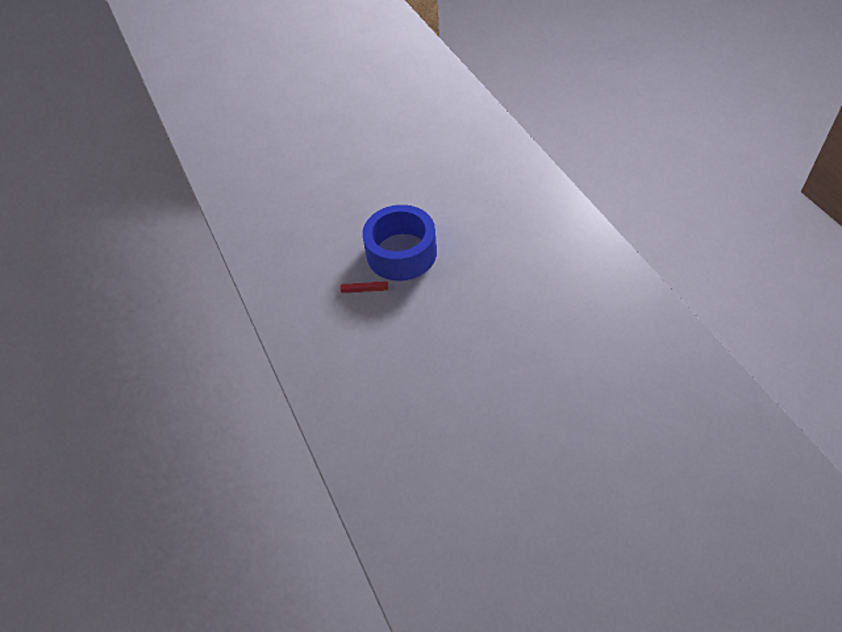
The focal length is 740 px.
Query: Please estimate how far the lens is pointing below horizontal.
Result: about 54°
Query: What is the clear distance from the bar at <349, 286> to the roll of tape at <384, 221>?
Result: about 1.0 cm
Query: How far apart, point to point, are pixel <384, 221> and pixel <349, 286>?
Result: about 11.1 cm
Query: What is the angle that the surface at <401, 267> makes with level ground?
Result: about 90°
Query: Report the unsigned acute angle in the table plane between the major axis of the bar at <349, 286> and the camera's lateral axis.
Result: about 1°
